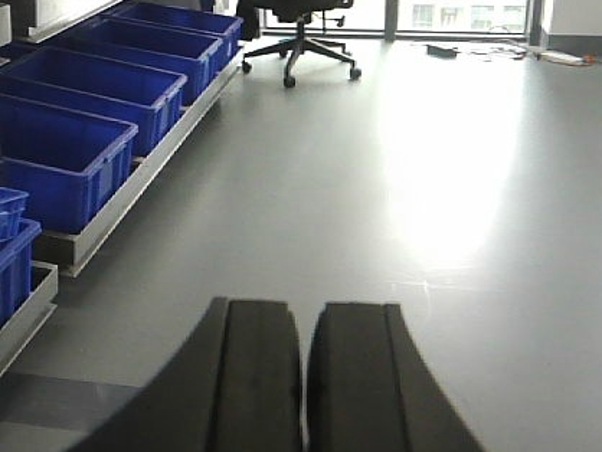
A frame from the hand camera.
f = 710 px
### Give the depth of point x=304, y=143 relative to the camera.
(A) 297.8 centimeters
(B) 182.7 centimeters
(A) 297.8 centimeters

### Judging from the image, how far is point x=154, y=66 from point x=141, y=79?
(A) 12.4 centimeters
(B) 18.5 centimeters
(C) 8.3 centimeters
(B) 18.5 centimeters

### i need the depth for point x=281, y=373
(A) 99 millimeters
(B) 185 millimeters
(A) 99 millimeters

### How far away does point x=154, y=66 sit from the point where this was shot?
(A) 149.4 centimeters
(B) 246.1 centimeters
(B) 246.1 centimeters

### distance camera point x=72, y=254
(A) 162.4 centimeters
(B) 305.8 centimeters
(A) 162.4 centimeters

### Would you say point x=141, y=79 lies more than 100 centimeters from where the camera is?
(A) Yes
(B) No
(A) Yes

